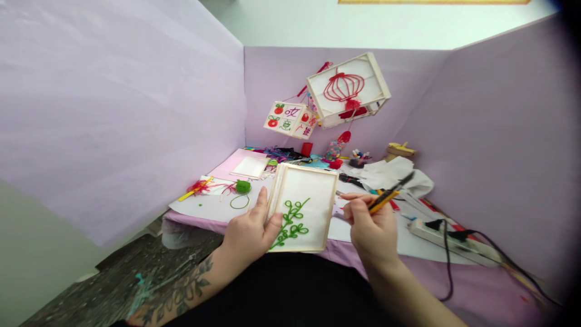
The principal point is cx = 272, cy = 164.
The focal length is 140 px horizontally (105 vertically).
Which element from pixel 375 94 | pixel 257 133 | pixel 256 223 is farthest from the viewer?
pixel 257 133

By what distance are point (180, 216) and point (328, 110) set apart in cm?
60.6

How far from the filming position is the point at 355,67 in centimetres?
44.4

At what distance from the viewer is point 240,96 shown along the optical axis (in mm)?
684

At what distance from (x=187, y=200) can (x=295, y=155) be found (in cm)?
55.2

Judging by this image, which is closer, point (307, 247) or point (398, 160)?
point (307, 247)

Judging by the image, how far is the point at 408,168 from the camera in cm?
52.2

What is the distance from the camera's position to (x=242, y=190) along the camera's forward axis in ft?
1.507

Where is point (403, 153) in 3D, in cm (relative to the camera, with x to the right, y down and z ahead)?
(50.8, -5.4, 55.2)

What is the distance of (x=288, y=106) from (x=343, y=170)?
1.496 ft

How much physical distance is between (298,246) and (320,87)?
0.595m

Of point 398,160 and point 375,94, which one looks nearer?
point 375,94

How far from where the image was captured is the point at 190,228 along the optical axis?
0.441 metres

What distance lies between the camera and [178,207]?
0.393 metres

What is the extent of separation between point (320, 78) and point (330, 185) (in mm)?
478

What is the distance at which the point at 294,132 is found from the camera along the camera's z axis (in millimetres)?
568

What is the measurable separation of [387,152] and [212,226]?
0.734 metres

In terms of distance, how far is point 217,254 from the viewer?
0.696ft

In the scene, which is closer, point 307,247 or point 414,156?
point 307,247

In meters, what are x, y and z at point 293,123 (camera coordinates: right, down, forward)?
(0.083, -0.205, 0.549)

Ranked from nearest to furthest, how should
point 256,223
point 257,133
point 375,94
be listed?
point 256,223, point 375,94, point 257,133

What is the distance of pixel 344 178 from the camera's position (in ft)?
1.931

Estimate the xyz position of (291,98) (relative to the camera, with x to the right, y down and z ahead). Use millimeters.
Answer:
(91, -398, 657)
